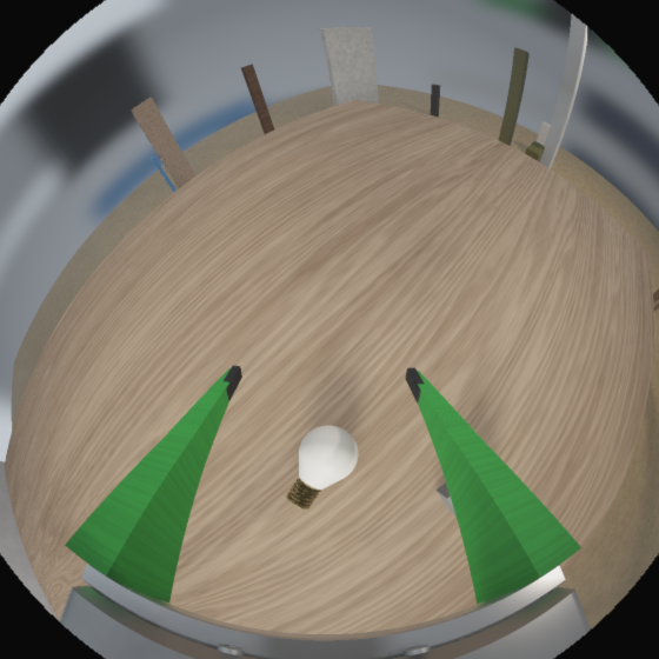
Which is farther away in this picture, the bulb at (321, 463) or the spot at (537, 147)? The spot at (537, 147)
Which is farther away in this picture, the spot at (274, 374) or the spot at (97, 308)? The spot at (97, 308)
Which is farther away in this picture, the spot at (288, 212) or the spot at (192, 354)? The spot at (288, 212)
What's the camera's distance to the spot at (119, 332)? 0.234 metres
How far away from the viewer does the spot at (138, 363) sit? 0.209 metres
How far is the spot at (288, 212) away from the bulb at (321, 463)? 0.251 metres
